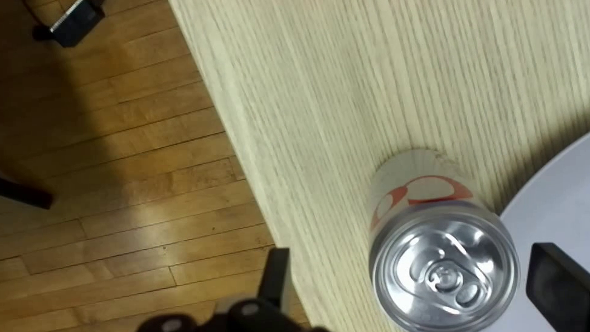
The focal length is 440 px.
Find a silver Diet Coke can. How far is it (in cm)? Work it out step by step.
Position in the image: (442, 253)
Endpoints: (370, 244), (512, 242)
Size in the image = √((512 - 370)² + (244 - 242)²) = 142 px
Real size ≈ 5.1 cm
Depth = focal length × real size / size in the image = 440 × 5.1 / 142 = 15.8 cm
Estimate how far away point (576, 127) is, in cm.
23.4
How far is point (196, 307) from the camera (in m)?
1.23
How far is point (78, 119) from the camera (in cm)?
107.2
